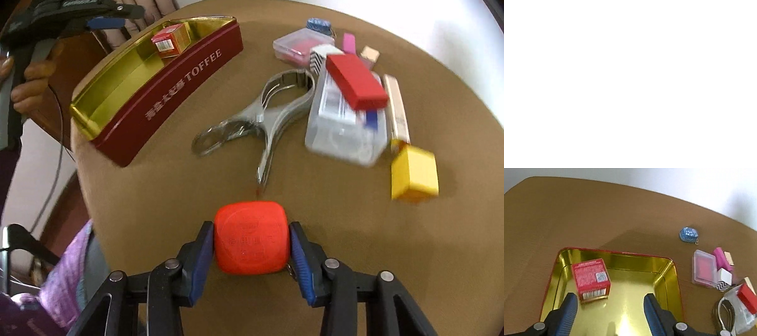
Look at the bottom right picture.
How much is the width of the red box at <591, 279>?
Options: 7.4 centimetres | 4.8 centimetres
4.8 centimetres

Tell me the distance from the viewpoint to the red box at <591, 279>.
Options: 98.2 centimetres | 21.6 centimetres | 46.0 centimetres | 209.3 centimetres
21.6 centimetres

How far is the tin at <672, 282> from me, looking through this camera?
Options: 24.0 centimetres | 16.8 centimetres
24.0 centimetres

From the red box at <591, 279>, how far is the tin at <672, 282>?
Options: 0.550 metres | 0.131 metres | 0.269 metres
0.131 metres

